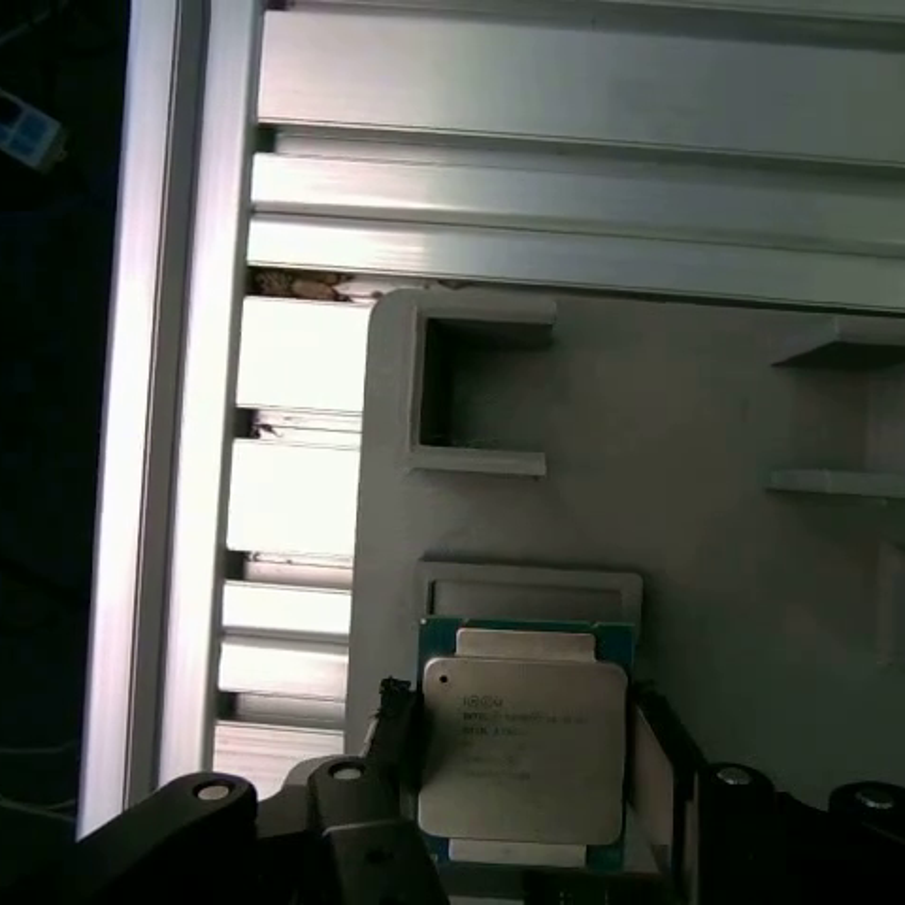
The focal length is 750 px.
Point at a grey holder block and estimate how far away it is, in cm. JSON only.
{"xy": [888, 394], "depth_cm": 18.7}
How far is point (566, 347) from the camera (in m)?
0.199
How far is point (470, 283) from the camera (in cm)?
20.7
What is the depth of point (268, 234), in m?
0.207
